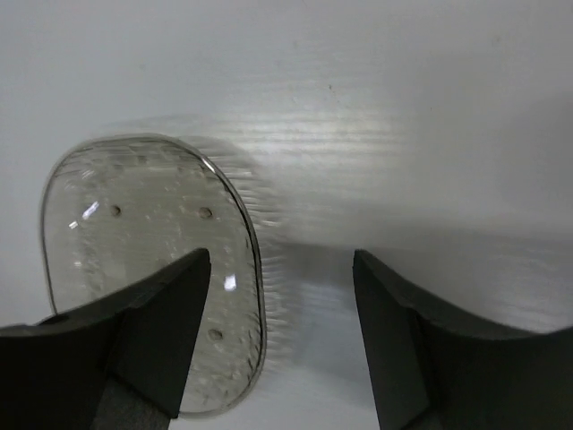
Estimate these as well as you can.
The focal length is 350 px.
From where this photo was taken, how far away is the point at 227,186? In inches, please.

6.6 inches

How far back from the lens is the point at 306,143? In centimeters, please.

15.2 centimeters

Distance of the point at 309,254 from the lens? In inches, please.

6.2 inches

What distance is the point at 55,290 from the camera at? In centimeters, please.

23.7 centimeters

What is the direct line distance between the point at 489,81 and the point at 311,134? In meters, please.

0.069 meters

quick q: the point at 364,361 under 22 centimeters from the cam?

Yes

